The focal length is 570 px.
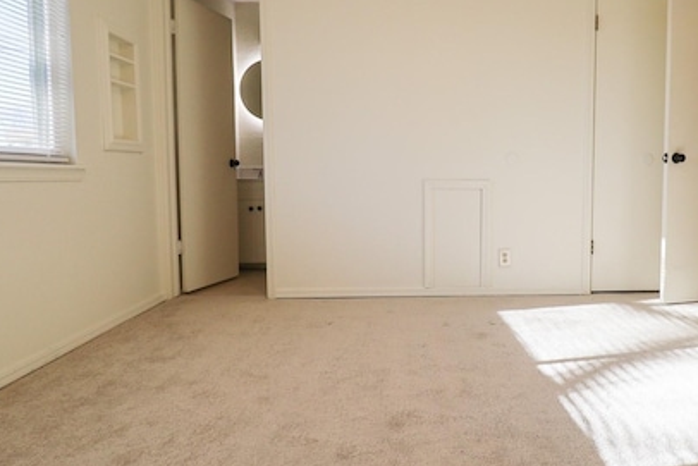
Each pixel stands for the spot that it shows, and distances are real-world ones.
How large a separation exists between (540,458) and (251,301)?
8.27 feet

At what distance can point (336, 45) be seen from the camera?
3716 millimetres

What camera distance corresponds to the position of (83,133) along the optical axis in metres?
3.02

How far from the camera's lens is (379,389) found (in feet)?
7.15

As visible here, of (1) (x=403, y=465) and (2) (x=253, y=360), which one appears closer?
(1) (x=403, y=465)

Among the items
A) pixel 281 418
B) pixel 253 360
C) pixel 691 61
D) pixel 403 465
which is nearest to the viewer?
pixel 403 465

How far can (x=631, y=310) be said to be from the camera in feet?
10.5

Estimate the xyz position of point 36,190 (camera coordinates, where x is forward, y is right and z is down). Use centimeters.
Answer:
(264, -131, -18)

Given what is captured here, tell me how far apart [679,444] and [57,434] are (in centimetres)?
191

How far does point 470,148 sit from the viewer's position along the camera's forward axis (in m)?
3.69

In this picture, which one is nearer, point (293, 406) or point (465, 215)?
point (293, 406)

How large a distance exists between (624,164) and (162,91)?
3059mm

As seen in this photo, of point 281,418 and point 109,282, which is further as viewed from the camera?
point 109,282

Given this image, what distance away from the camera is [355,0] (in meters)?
3.68

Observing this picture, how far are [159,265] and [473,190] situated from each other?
2093 millimetres

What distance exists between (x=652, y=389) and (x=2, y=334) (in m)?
2.51

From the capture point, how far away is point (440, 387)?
7.08 feet

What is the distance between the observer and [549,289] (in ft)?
12.2

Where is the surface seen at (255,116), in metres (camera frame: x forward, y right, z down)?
(5.21, -0.80, -1.03)

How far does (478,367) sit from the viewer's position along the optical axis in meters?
2.37

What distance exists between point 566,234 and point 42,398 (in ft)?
9.77

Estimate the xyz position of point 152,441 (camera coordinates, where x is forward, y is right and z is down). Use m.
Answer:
(1.84, -0.59, 0.63)

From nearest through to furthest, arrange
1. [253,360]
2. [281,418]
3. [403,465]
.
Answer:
[403,465] → [281,418] → [253,360]
